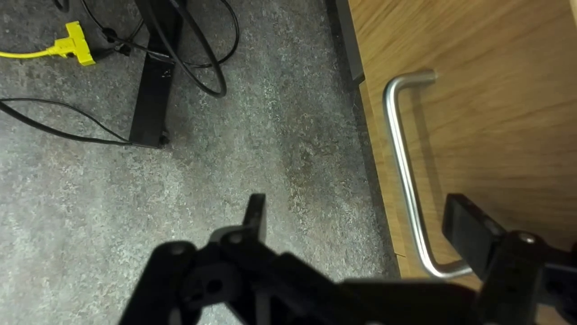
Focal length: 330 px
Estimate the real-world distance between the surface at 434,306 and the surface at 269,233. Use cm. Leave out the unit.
85.8
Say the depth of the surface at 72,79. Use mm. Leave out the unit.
873
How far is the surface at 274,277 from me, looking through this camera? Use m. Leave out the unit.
0.089
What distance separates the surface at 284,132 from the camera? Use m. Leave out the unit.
0.962
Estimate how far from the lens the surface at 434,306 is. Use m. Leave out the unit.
0.086
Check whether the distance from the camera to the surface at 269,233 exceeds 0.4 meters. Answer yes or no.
Yes
